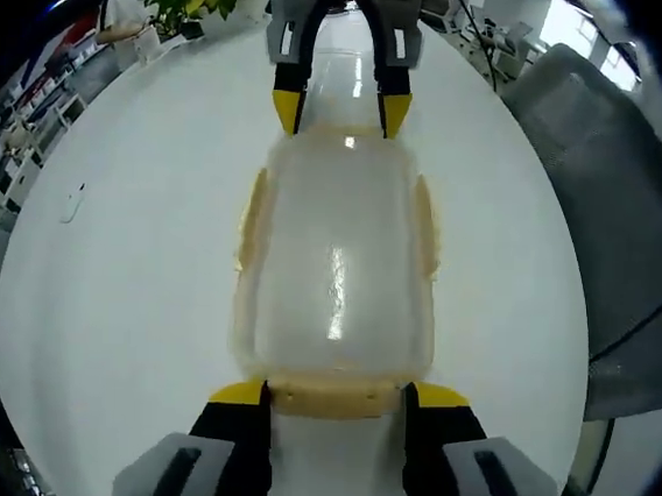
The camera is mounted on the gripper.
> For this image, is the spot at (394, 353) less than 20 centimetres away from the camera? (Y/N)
Y.
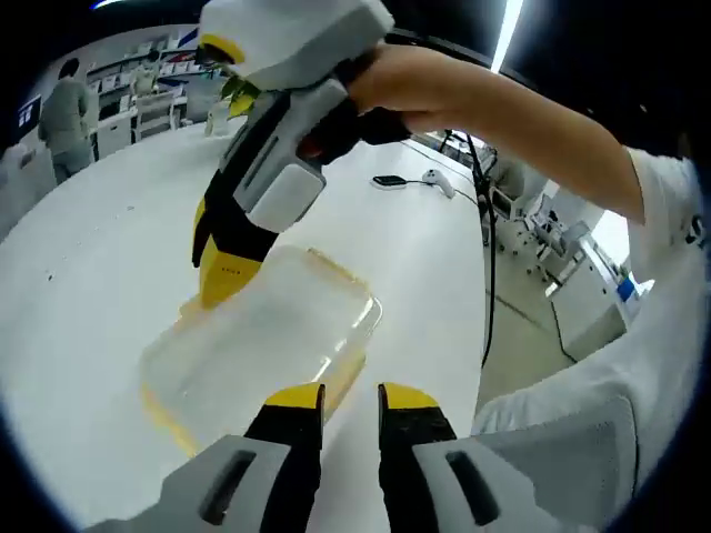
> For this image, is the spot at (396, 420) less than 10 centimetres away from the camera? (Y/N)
Y.
